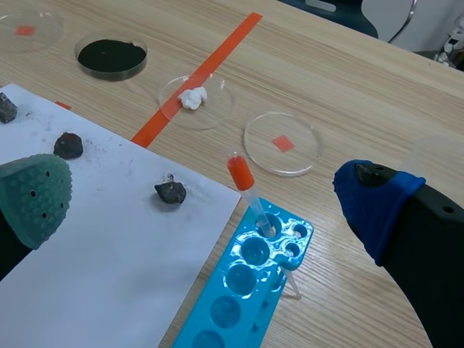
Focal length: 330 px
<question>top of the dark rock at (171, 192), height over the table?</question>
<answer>1.8 cm.</answer>
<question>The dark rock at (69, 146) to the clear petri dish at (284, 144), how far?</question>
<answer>22.7 cm.</answer>
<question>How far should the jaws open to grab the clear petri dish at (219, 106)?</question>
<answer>9.1 cm.</answer>
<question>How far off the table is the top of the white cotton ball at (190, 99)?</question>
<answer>1.5 cm.</answer>
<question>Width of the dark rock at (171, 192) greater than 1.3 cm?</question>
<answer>Yes.</answer>
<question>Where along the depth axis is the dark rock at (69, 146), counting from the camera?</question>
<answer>32.1 cm.</answer>
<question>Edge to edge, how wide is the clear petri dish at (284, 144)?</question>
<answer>9.1 cm.</answer>
